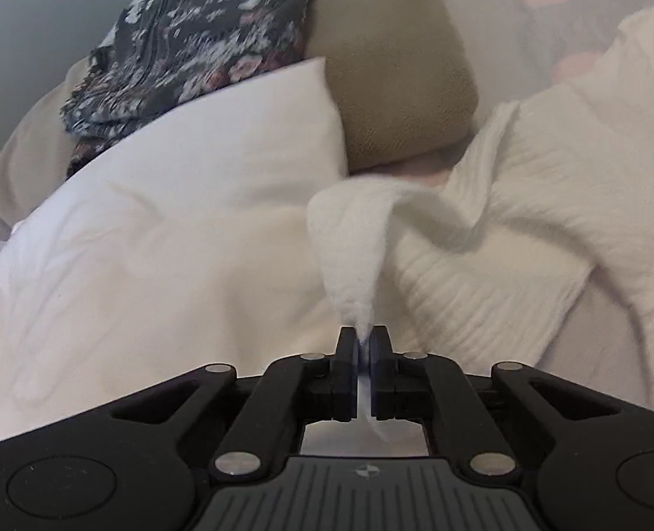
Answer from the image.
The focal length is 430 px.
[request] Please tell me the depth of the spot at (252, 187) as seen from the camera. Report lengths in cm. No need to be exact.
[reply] Approximately 22 centimeters
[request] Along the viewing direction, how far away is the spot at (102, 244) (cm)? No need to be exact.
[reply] Approximately 23 centimeters
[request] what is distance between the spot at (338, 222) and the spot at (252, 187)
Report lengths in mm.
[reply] Approximately 60 millimeters
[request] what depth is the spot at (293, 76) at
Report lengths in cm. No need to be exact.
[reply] Approximately 22 centimeters
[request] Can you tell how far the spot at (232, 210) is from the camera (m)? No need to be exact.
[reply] Approximately 0.22 meters
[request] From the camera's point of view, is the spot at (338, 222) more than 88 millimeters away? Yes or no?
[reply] Yes
